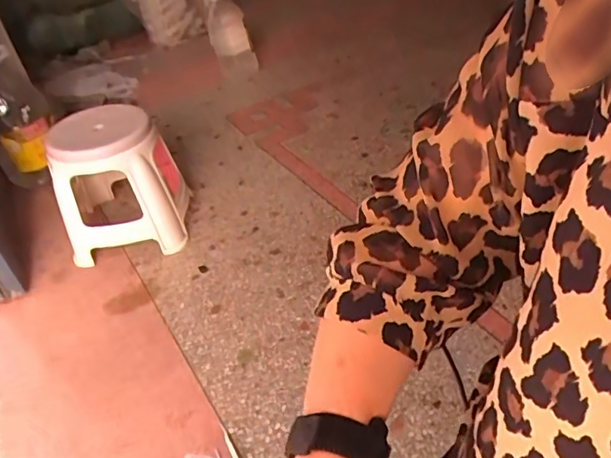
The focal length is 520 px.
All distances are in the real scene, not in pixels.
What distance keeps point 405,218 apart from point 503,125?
0.293 feet

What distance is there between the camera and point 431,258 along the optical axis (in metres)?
0.32

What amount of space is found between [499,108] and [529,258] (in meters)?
0.09

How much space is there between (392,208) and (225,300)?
3.263 feet

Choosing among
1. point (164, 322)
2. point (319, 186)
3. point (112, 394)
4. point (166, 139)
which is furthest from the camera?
point (166, 139)

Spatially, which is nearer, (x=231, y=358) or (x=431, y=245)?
(x=431, y=245)

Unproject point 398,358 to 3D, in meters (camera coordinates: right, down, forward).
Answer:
(0.056, 0.077, 0.309)

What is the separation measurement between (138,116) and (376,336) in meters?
1.29

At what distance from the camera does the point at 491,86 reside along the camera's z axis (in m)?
0.24

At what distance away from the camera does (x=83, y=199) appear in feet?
5.23

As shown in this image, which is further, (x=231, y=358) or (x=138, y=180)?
(x=138, y=180)

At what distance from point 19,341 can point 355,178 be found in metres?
0.98

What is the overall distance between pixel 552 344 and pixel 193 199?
5.109 feet

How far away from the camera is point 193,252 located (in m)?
1.43

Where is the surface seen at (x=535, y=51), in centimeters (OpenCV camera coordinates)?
(10.0, -7.7, 22.2)

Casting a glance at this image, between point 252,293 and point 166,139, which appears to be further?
point 166,139

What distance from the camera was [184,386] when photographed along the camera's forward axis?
1.08 metres

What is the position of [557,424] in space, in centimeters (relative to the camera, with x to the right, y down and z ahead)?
(10.0, 7.7, 20.2)

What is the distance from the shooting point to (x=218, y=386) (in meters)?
1.05

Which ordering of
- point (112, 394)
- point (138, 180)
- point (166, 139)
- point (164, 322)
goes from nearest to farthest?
point (112, 394)
point (164, 322)
point (138, 180)
point (166, 139)

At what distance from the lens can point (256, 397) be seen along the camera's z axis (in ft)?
3.37

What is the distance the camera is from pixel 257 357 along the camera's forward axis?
1.10 m

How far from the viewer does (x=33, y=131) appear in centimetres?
170.5
